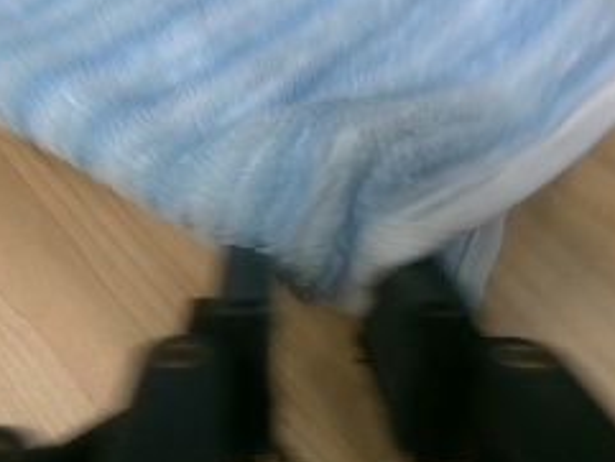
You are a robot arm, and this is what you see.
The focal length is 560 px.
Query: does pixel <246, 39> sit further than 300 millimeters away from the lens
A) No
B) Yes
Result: A)
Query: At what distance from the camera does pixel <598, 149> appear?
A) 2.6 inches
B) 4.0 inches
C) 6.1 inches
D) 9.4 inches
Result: C)
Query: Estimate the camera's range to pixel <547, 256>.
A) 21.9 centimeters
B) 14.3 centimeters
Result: B)
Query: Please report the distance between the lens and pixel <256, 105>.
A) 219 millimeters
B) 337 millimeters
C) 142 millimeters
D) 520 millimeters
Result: C)
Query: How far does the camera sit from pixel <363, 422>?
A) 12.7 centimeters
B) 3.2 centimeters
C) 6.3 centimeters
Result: A)
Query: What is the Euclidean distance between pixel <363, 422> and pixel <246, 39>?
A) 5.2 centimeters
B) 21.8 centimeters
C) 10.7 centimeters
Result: C)
